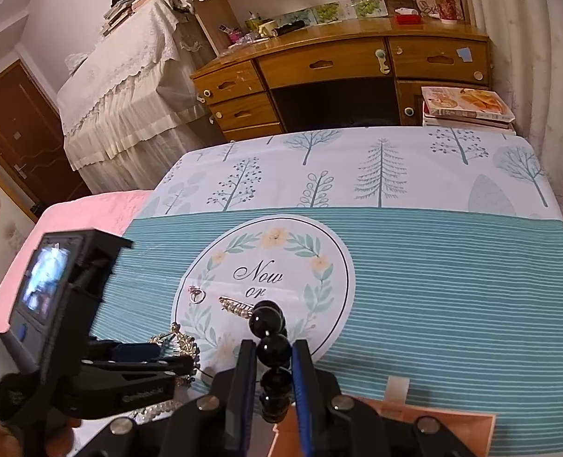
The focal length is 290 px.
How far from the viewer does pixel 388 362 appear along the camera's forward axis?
190mm

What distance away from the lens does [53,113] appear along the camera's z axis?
2314mm

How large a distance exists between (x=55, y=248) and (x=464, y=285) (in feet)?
1.030

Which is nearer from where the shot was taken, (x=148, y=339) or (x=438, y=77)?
(x=148, y=339)

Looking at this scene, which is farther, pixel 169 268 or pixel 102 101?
pixel 102 101

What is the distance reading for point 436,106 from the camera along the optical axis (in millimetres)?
605

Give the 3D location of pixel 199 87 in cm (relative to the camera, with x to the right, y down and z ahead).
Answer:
(-36.1, -66.1, 115.2)

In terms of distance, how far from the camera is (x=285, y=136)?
48.3 centimetres

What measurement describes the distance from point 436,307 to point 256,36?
1.481 meters

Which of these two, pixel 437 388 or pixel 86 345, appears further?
pixel 437 388

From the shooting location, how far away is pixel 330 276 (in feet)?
0.863

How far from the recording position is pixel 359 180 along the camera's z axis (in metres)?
0.342

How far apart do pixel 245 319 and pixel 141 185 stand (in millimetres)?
1696

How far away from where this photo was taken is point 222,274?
1.023 ft

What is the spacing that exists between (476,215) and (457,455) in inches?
10.59

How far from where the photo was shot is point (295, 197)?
0.359m

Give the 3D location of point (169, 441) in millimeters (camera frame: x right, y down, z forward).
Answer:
(-29, 53, 53)
